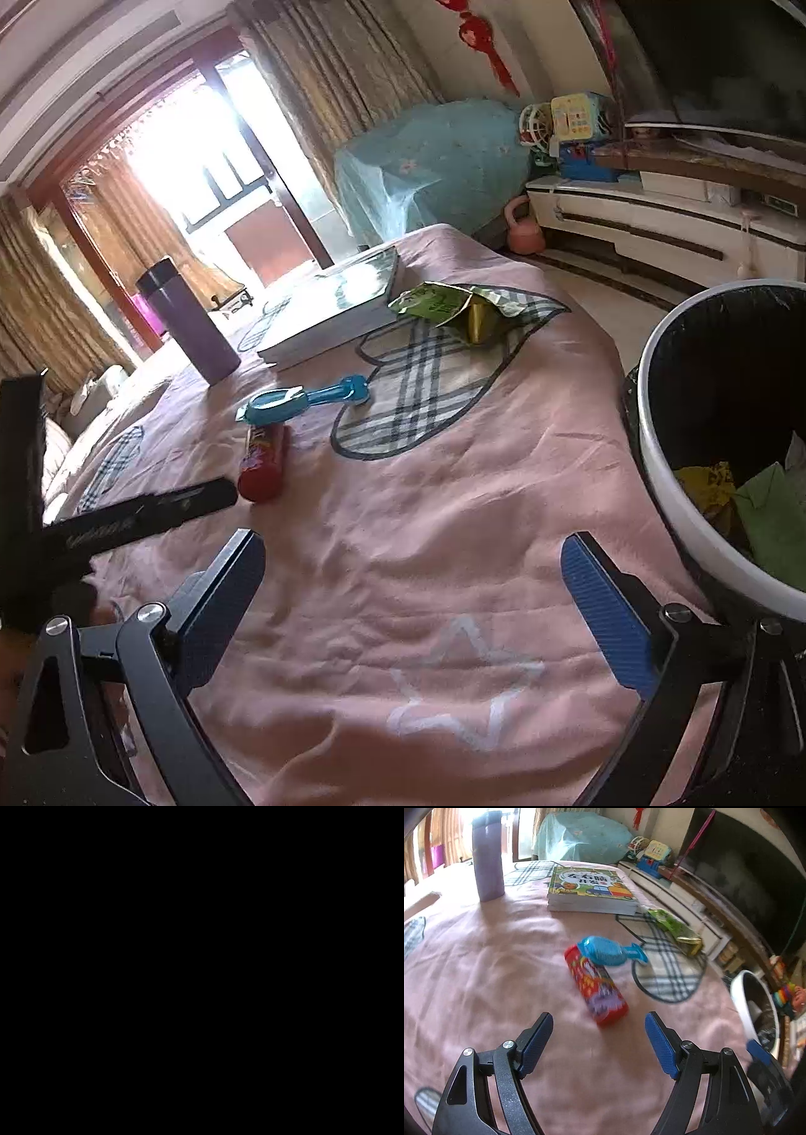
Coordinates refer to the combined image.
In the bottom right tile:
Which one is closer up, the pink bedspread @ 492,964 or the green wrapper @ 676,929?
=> The pink bedspread
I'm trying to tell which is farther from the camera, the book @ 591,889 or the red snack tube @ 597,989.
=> The book
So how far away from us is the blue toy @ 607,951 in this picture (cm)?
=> 15.0cm
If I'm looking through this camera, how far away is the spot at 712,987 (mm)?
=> 197mm
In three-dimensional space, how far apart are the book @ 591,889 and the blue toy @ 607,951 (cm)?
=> 16.1cm
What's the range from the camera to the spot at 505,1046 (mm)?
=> 67mm
